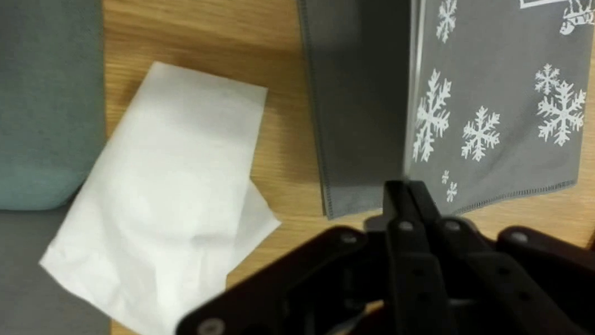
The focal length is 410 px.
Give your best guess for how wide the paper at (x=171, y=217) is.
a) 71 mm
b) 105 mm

b

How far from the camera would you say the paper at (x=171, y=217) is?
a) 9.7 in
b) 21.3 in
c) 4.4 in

a

